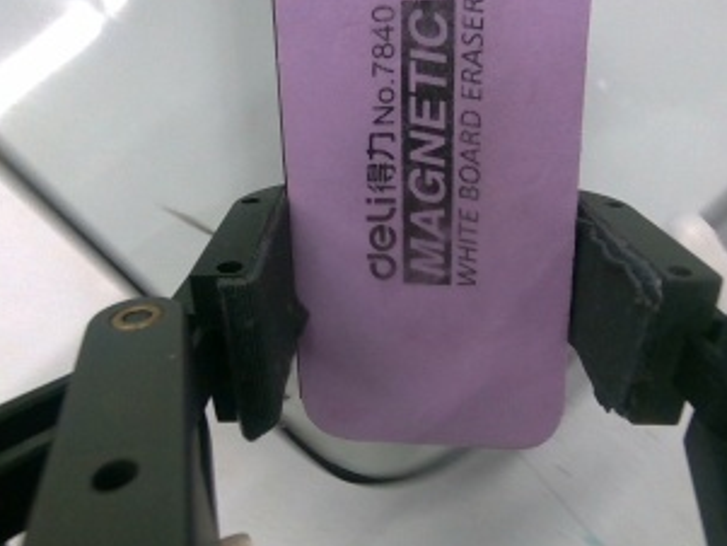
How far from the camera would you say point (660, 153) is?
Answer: Around 13.7 centimeters.
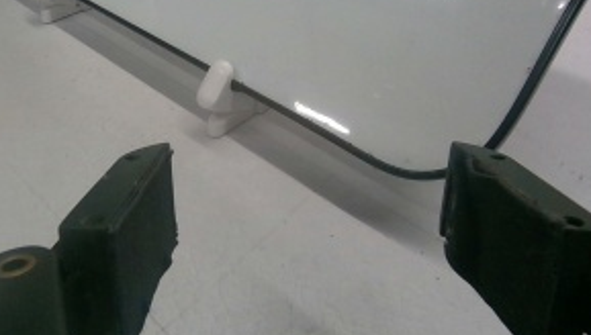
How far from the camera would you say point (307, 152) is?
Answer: Around 20.8 centimeters.
